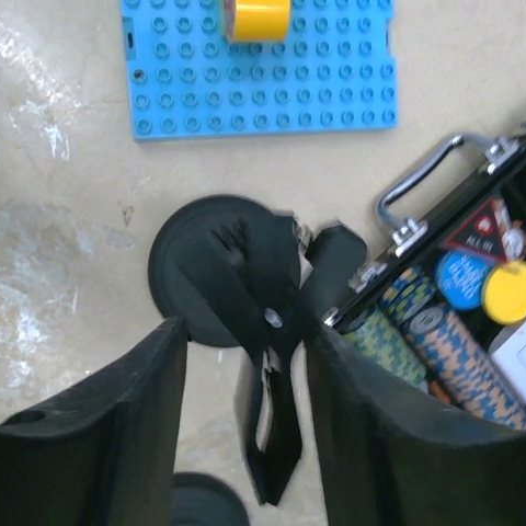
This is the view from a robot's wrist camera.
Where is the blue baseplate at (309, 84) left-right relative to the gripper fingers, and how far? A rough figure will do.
5cm to the right

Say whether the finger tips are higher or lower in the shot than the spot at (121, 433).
higher

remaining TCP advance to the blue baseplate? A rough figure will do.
24cm

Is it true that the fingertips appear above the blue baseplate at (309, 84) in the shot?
no

